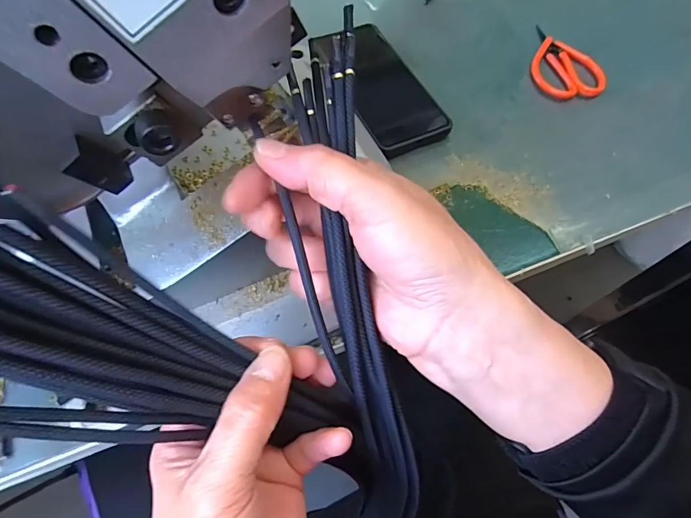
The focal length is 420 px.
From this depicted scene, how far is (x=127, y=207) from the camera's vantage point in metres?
0.257

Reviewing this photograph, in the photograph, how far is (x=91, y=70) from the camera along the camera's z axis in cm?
12.7

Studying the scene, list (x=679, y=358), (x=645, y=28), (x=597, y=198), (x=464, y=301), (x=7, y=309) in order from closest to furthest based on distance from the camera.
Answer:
1. (x=7, y=309)
2. (x=464, y=301)
3. (x=597, y=198)
4. (x=645, y=28)
5. (x=679, y=358)

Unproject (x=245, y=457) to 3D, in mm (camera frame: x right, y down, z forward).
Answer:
(-35, 69, 145)

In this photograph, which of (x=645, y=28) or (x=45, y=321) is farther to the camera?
(x=645, y=28)

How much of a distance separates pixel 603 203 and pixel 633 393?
0.778ft

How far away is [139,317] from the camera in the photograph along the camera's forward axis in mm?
143

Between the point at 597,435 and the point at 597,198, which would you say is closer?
the point at 597,435

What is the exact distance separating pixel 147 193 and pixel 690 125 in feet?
1.593

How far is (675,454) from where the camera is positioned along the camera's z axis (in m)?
0.177

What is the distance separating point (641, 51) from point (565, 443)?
456mm

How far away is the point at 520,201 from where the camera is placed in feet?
1.188

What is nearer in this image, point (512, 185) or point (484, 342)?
point (484, 342)

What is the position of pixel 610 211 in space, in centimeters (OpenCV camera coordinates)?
(22.8, -4.1, 36.0)

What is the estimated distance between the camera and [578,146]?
0.397 m

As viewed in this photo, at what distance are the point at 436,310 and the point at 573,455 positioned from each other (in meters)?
0.093

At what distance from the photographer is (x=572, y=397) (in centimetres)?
17.4

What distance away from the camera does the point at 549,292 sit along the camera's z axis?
1.224 metres

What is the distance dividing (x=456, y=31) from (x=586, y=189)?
23.5 cm

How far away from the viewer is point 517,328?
0.164 metres

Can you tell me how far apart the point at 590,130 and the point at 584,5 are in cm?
19.0

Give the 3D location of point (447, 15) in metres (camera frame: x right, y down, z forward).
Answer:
(0.118, -0.282, 0.484)

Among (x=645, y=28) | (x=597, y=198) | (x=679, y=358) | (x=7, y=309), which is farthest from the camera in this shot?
(x=679, y=358)
